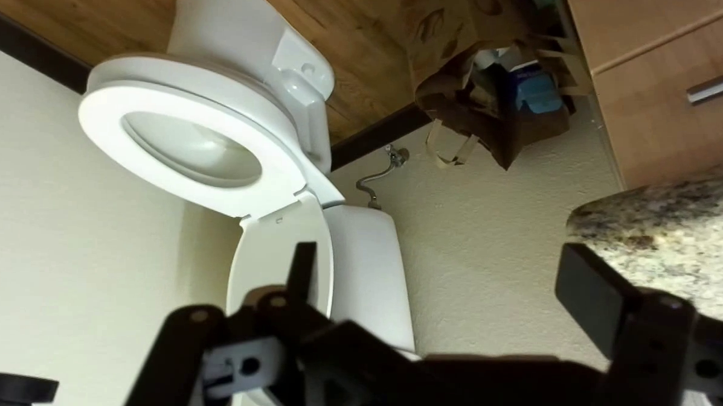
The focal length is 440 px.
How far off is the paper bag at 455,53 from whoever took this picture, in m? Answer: 0.819m, roughly.
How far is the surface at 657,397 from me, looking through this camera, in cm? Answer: Roughly 7.5cm from the viewpoint.
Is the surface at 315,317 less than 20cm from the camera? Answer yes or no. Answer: Yes
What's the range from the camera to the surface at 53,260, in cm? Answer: 107.5cm, roughly.
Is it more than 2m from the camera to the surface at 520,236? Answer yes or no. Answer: No
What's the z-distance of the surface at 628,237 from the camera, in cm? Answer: I'd say 29.4cm.
